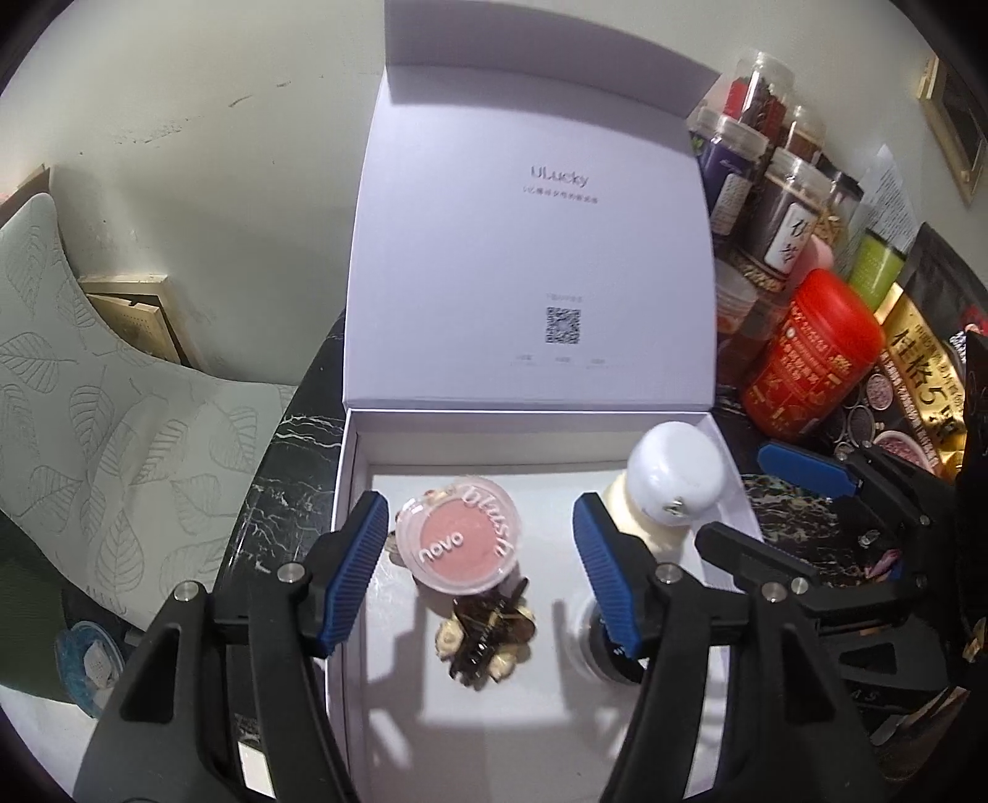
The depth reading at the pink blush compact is 6.2 inches.
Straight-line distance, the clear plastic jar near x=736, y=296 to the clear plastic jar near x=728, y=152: 4.3 inches.
